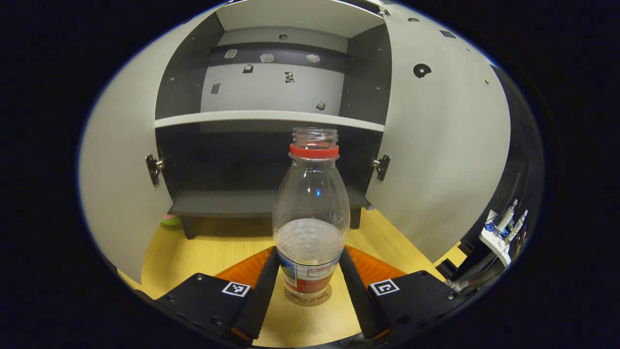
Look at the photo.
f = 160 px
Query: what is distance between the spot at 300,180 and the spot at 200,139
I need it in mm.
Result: 481 mm
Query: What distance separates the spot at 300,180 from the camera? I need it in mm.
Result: 95 mm
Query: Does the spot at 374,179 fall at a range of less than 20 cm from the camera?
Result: no
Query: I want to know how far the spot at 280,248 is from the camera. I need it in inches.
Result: 4.3 in
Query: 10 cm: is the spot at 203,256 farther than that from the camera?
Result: yes
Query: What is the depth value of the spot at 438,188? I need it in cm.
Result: 17.7 cm
